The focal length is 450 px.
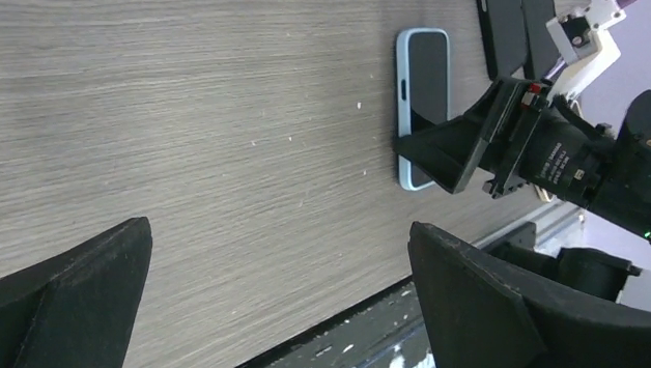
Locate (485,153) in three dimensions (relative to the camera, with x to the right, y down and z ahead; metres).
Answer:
(0.132, -0.025, 0.383)

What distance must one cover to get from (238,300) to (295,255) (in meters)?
0.061

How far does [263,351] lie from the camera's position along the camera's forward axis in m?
0.370

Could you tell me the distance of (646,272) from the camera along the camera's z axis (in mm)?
500

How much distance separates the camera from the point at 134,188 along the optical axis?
10.68 inches

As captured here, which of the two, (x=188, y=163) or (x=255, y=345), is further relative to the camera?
(x=255, y=345)

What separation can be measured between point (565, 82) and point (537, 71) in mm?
260

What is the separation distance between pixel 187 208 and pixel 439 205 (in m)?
0.306

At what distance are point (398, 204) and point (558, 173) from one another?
15.3 cm

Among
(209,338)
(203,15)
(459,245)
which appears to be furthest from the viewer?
(209,338)

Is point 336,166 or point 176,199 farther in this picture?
point 336,166

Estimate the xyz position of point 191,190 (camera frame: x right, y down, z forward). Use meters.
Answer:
(-0.092, 0.004, 0.299)

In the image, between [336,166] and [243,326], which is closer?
[243,326]

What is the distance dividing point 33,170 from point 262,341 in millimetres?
222

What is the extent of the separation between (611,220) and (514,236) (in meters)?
0.302

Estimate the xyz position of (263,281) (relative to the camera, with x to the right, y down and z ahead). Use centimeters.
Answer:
(-5.0, 7.8, 35.7)

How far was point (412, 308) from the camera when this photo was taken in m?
0.510

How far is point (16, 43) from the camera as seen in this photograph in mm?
215

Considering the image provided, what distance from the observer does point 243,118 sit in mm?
317

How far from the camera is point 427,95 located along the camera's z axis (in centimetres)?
44.8

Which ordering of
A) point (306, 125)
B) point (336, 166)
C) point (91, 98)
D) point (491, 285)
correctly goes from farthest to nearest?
point (336, 166), point (306, 125), point (91, 98), point (491, 285)

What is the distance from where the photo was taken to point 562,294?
8.9 cm

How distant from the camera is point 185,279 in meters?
0.308
